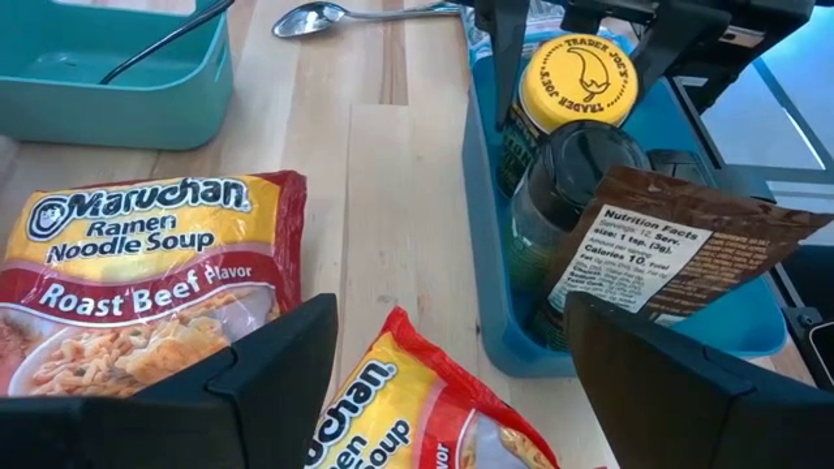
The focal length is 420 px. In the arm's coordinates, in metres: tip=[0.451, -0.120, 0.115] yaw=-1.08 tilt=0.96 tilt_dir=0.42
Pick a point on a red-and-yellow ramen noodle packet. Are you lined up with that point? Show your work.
Red-and-yellow ramen noodle packet: at (417, 420)
Going straight down, the gripper lands at: (424, 398)
Offset right in the image ≈ -0.003 m
Offset up in the image ≈ -0.008 m
Image right, in the arm's axes = (cos(yaw), sin(yaw)) = (cos(-1.08), sin(-1.08)) = (0.471, -0.882)
Image up, in the arm's axes = (-sin(yaw), cos(yaw)) = (0.882, 0.471)
Move = offset right × image right + offset up × image up = -0.003 × (0.471, -0.882) + (-0.008) × (0.882, 0.471) = (-0.008, -0.001) m
New position = tip + move = (0.451, -0.120) + (-0.008, -0.001) = (0.443, -0.121) m
Length of the move = √((-0.008)² + (-0.001)²) = 0.008 m
Lined up (within 0.02 m)? 0.008 < 0.02, so yes
